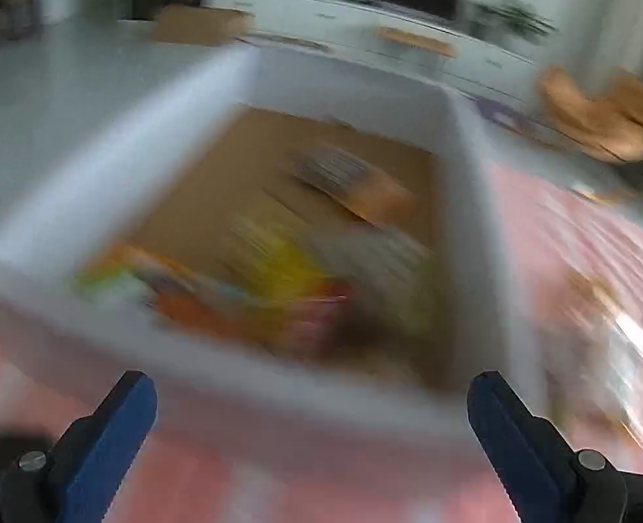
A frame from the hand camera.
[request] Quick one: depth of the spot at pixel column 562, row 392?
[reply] Approximately 10.3 in.
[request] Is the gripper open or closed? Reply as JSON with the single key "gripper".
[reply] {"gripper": "open"}
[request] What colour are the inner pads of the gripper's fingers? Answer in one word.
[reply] Blue
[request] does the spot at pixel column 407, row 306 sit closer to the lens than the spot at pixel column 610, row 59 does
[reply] Yes.
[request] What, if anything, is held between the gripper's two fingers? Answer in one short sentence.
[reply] The gripper is not holding anything.
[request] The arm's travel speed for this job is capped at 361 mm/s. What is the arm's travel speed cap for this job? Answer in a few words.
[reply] 361 mm/s
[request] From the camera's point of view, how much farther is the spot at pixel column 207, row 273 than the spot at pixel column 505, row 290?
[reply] Approximately 3.1 in.
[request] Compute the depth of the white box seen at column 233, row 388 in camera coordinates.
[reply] Approximately 5.6 in.
